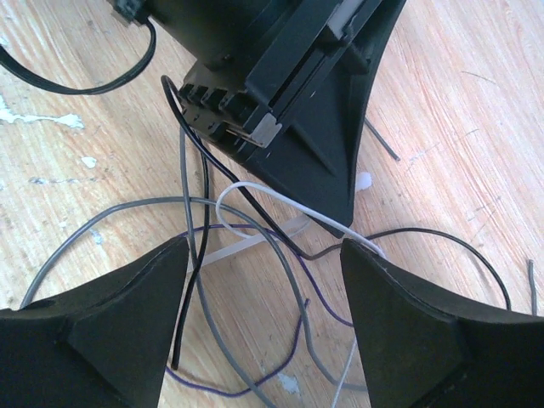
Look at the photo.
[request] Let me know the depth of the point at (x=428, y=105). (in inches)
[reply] around 11 in
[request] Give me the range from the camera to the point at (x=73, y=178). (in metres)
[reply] around 0.17 m
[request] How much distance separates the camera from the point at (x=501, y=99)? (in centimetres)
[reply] around 31 cm
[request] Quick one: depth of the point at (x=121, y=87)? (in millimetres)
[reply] around 186 mm
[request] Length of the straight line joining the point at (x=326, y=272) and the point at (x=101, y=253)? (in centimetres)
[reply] around 13 cm
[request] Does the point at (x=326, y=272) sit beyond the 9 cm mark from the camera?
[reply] yep
